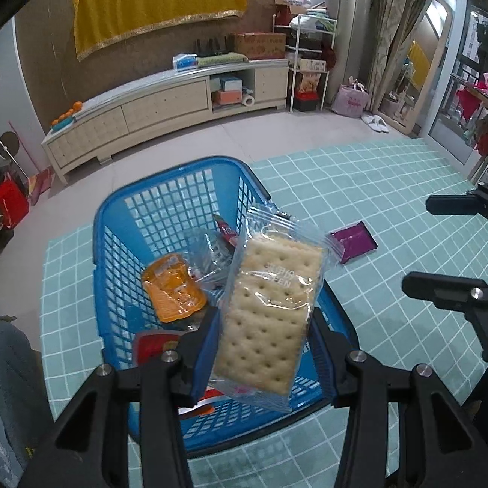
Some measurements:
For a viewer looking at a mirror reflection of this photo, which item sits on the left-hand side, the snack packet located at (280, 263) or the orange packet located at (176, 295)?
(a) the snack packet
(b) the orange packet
a
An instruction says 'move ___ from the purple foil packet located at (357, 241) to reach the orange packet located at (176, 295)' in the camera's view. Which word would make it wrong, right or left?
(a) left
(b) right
b
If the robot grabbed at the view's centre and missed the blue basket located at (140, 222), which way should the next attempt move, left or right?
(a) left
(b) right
a
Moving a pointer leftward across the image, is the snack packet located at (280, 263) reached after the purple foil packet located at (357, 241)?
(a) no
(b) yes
b
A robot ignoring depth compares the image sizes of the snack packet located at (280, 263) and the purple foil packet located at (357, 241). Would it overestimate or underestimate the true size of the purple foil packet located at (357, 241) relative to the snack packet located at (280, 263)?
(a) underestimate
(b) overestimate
a
